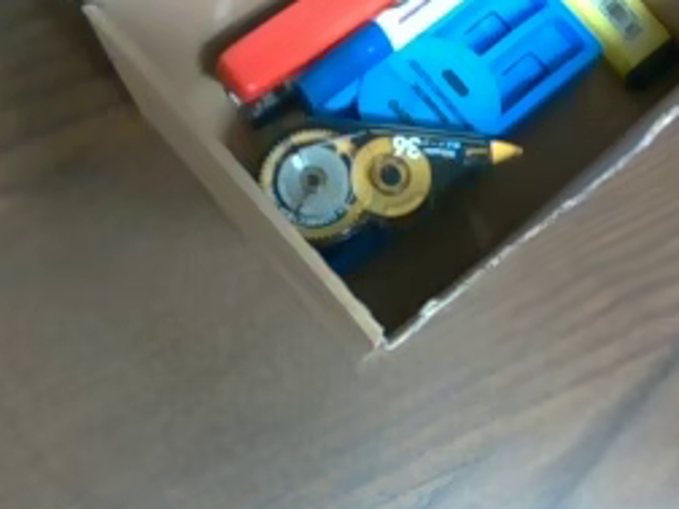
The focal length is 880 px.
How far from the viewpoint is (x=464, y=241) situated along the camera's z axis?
35.2 cm

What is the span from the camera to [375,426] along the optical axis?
339mm

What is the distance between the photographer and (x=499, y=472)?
33.8 centimetres

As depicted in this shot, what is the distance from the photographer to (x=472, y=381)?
1.129 ft

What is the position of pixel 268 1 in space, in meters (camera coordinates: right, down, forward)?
(-0.028, -0.099, 0.348)

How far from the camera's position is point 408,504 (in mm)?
334

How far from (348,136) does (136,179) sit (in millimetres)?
94

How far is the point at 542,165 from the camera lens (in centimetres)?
35.9

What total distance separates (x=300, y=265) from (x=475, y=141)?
0.087 metres

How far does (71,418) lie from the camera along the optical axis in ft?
1.099

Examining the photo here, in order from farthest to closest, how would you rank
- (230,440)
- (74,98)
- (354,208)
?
(74,98), (230,440), (354,208)

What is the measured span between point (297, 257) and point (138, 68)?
72 millimetres

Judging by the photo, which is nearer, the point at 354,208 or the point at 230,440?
the point at 354,208

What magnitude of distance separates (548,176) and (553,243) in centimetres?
2.8

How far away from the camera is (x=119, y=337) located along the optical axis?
341 mm

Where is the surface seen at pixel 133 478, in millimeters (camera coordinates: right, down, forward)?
(-79, 86, 332)

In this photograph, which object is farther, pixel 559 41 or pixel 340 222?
pixel 559 41

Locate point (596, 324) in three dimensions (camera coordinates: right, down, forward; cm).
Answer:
(10.3, 2.8, 35.0)

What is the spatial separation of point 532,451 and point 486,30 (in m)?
0.165

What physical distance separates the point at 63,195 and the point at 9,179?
0.075 feet

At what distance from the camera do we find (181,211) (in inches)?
13.84

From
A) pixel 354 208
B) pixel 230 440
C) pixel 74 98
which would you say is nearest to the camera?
pixel 354 208
